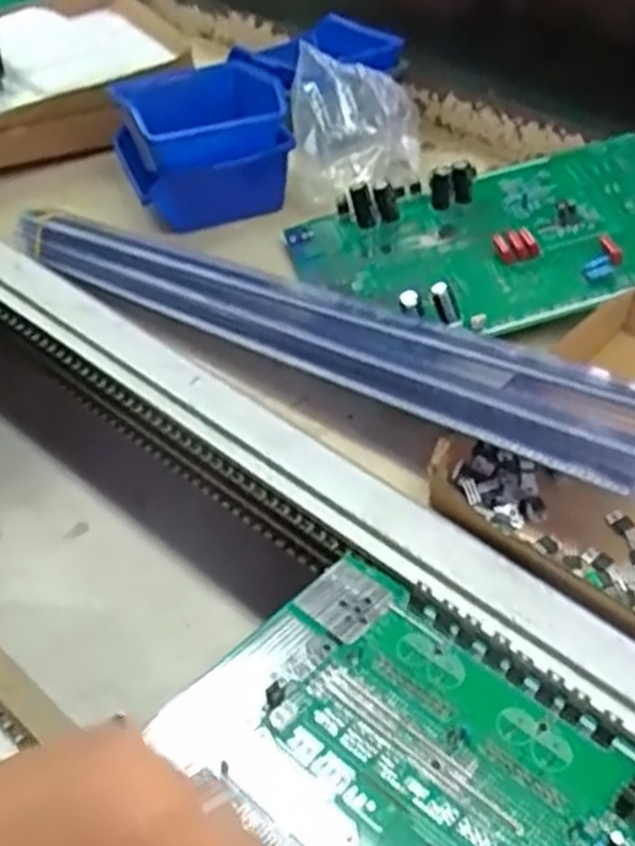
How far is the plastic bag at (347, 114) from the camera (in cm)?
71.4
